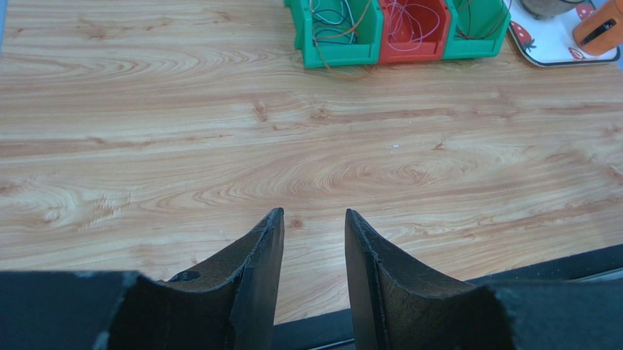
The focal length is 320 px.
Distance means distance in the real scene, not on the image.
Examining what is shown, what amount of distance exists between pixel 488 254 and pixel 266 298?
1.507 ft

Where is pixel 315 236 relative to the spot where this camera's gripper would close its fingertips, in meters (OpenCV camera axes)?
(0.000, 0.059, 0.267)

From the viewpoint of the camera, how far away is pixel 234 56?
1.576 ft

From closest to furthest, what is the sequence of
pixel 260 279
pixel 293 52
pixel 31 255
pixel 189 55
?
pixel 260 279, pixel 31 255, pixel 189 55, pixel 293 52

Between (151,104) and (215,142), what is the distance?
0.101 meters

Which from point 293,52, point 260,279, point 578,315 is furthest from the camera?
point 293,52

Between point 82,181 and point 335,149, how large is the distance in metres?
0.325

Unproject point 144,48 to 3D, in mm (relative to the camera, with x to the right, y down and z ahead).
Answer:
(-248, -187, 453)

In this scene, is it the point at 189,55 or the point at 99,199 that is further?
the point at 189,55

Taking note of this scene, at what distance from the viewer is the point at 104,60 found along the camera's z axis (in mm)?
434

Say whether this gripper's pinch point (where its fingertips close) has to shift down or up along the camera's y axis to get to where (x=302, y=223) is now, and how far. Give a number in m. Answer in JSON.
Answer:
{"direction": "down", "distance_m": 0.042}

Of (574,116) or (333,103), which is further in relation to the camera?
(574,116)

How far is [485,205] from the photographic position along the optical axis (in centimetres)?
48.7

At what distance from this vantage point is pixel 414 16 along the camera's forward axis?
0.563m

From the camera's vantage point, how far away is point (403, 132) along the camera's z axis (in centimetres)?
50.0

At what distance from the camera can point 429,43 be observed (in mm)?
517

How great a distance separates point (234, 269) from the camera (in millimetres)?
79

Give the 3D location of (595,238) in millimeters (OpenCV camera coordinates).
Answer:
(458, 100, 510)

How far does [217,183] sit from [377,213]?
0.726 ft

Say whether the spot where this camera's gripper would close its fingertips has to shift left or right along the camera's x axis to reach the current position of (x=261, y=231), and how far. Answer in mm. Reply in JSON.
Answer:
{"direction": "left", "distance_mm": 19}

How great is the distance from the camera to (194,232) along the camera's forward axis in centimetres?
38.6

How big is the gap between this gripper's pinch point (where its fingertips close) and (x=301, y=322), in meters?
0.277

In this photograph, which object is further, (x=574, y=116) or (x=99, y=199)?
(x=574, y=116)

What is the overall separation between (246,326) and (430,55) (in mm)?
556

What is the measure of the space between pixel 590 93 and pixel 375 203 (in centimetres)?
54.1

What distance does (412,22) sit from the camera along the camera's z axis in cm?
56.9

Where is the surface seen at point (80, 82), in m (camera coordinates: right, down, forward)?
(-0.314, -0.127, 0.417)
